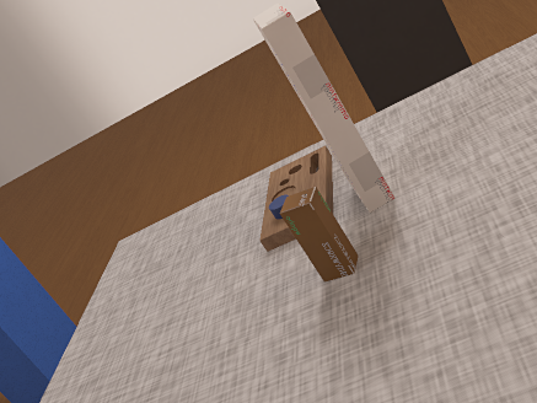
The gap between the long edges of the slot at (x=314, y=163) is 0.5 inches.
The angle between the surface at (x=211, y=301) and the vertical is 90°.
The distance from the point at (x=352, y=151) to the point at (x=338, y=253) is 4.7 inches.
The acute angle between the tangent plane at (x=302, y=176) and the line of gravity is 86°.
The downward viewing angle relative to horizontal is 23°.
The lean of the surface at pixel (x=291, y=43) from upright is 0°.
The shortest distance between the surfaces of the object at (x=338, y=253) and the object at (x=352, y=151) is 2.9 inches.
